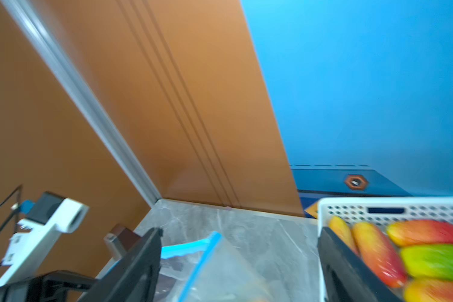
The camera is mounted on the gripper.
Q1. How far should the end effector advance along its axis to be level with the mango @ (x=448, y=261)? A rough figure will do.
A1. About 140 millimetres along the axis.

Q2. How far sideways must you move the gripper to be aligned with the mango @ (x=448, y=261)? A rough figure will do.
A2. Estimate: 335 millimetres to the right.

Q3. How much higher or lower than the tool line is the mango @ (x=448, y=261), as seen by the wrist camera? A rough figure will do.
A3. 246 millimetres down in the tool frame.

